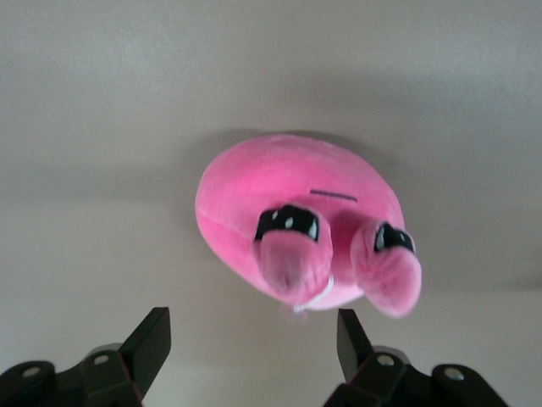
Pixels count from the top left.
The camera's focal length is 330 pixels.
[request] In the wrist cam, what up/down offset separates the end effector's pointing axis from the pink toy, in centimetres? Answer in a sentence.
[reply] Nudge it 5.2cm up.
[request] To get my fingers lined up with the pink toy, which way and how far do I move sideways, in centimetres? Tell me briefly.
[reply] From here, 2.8cm right.
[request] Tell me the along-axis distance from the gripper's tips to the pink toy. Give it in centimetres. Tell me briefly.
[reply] Approx. 3.1cm.
